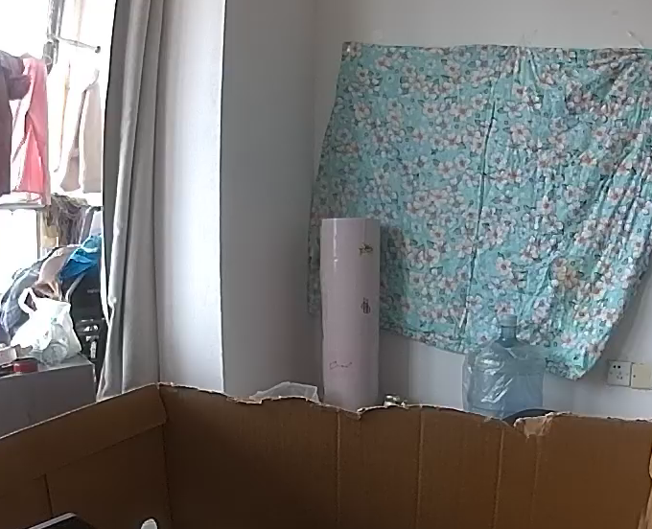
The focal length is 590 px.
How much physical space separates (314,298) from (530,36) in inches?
52.27

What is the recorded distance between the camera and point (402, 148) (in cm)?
222.0

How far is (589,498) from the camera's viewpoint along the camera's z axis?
0.844ft

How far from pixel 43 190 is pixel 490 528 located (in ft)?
8.032

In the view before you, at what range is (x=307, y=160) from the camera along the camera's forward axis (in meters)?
2.318

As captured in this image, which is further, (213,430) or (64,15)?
(64,15)

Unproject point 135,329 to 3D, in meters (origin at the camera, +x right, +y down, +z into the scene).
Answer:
(-0.625, 0.191, 1.866)

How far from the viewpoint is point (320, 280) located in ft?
7.080

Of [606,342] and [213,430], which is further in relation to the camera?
[606,342]

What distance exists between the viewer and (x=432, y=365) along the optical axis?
217.7 cm

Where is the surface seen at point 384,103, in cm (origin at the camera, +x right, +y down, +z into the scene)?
(21.9, -64.1, 224.9)

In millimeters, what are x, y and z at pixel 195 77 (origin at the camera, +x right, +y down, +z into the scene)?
(-426, -640, 1869)

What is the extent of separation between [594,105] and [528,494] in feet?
6.426

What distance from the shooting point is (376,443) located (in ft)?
0.989

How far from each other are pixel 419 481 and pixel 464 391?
1.865 m

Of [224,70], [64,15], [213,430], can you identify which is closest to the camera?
[213,430]

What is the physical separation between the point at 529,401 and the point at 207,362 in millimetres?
1099

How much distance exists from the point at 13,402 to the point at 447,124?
1708mm

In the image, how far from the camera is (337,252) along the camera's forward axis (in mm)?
2086

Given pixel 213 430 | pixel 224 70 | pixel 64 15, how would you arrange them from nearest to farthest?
pixel 213 430
pixel 224 70
pixel 64 15

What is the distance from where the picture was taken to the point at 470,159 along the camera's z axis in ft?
6.909

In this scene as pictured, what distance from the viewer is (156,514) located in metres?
0.334

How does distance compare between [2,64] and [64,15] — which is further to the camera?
[64,15]
